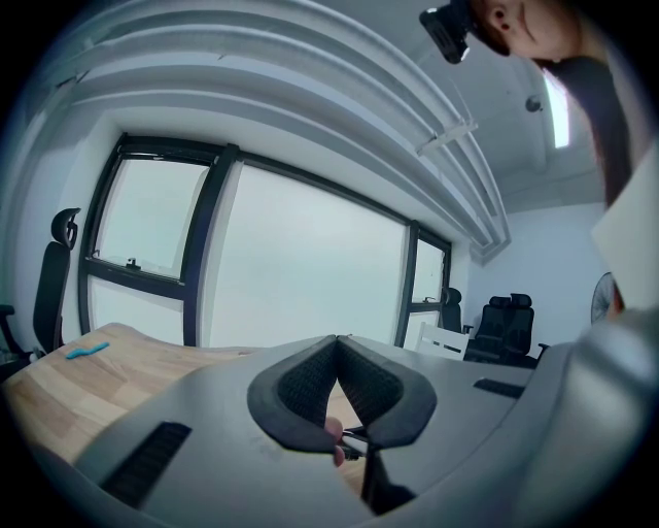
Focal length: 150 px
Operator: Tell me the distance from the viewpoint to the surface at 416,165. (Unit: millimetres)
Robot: It's roughly 975 mm from the lens.
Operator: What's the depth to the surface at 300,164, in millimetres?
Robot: Estimated at 907 mm.
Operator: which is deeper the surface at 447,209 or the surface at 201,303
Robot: I'd go with the surface at 447,209.
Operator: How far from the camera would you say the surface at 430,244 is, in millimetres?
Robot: 1609 mm or so.
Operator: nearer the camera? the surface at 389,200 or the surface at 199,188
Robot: Should be the surface at 199,188.
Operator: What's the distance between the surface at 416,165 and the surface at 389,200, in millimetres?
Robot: They're about 344 mm apart.
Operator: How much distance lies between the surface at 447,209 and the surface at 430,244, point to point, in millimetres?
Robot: They're about 436 mm apart.
